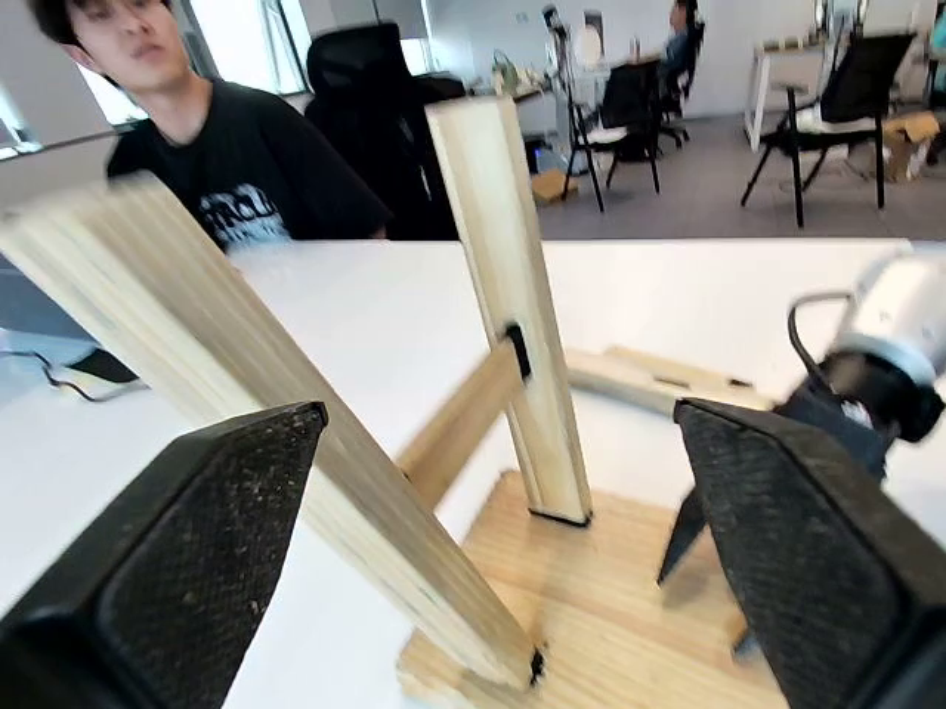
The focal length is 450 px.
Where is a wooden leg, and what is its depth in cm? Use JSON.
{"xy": [478, 139], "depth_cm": 16.8}
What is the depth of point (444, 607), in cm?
16.9
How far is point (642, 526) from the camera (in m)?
0.271
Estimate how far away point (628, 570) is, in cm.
25.2
